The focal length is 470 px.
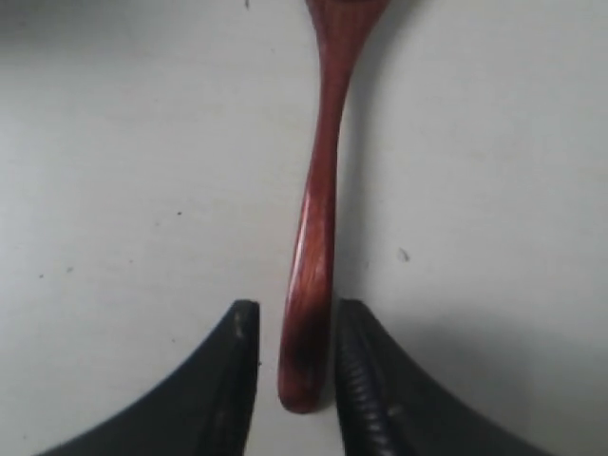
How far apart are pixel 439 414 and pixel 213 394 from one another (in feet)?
0.114

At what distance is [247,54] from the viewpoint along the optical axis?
16.4 cm

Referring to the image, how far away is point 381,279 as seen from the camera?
153 millimetres

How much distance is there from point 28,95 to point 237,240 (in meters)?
0.087

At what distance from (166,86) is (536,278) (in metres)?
0.139

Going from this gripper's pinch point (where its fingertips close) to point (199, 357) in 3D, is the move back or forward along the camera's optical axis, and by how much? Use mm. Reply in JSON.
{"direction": "back", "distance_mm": 33}

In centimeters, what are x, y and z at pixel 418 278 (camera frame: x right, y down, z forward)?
(3.8, 2.3, 15.3)

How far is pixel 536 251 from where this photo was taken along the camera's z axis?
0.511 feet

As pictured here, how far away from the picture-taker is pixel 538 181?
15.9 cm

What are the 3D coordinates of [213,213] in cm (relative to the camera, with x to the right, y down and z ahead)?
(-3.0, 0.2, 15.5)

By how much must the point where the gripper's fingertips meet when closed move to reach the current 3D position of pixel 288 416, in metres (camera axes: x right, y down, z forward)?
(-0.004, 0.033, 0.026)

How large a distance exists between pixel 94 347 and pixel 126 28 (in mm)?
108

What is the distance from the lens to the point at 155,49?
16.3cm

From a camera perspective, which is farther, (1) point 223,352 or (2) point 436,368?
(2) point 436,368

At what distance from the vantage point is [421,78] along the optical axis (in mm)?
164

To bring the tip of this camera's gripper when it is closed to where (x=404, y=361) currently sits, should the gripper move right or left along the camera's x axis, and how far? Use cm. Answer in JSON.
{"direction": "right", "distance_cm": 1.9}

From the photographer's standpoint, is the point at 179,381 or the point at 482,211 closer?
the point at 179,381

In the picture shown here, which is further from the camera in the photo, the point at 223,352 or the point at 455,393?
the point at 455,393

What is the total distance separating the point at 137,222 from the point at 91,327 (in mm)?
35

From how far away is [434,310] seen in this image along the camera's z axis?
152mm

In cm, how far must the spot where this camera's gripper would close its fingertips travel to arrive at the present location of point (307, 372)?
2.8

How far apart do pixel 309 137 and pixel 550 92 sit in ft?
0.281

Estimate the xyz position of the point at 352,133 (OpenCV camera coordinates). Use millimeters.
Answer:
(17, -26, 160)

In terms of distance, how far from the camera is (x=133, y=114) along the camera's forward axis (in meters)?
0.160

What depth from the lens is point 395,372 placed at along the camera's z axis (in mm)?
82
